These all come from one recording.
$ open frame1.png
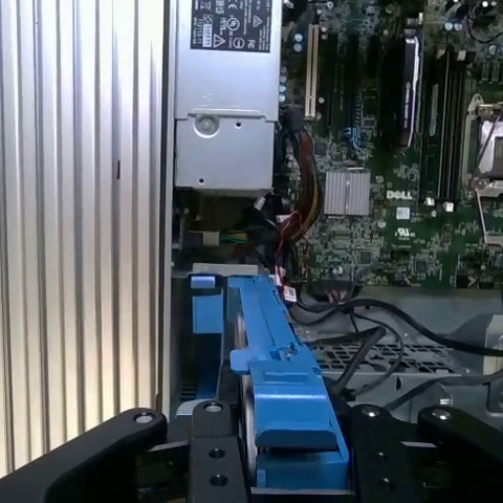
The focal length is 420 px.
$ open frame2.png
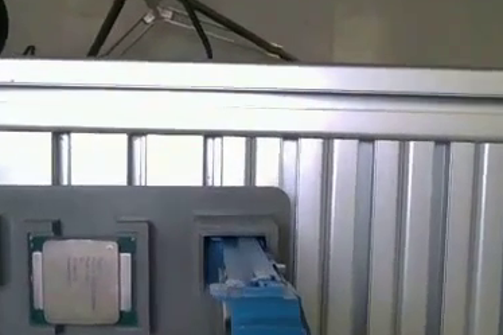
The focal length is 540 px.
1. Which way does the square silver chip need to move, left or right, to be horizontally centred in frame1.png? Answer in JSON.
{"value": "left"}
